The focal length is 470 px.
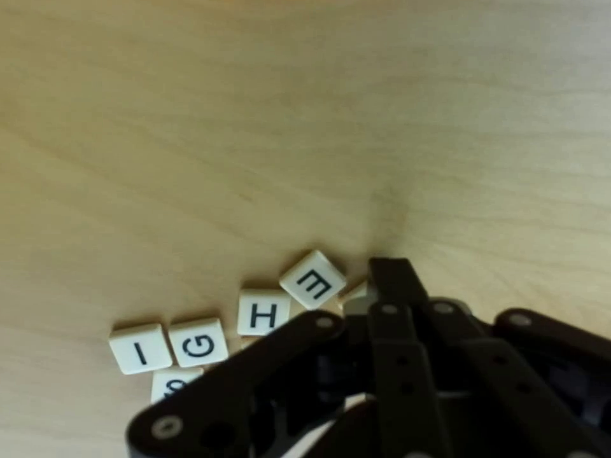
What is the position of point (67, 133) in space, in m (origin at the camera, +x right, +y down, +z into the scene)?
(-0.069, -0.028, 0.137)

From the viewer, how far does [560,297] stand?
0.195 m

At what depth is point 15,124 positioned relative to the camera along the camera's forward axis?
13.4 cm

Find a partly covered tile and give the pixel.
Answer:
(171, 385)

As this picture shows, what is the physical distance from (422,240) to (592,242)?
2.81 inches

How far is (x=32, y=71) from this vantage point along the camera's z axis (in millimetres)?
128

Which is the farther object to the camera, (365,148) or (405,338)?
(365,148)

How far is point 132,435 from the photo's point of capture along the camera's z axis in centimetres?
8.1

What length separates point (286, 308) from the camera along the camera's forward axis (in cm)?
17.3

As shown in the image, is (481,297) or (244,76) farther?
(481,297)

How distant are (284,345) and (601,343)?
75mm

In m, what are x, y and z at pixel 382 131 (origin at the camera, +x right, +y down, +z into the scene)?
(0.025, -0.031, 0.150)

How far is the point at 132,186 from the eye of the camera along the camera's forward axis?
0.483 feet

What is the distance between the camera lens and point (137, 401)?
0.620ft

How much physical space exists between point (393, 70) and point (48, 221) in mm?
118

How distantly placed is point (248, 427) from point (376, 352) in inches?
1.21

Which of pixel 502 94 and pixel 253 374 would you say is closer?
pixel 253 374

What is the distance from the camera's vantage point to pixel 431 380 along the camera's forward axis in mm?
92
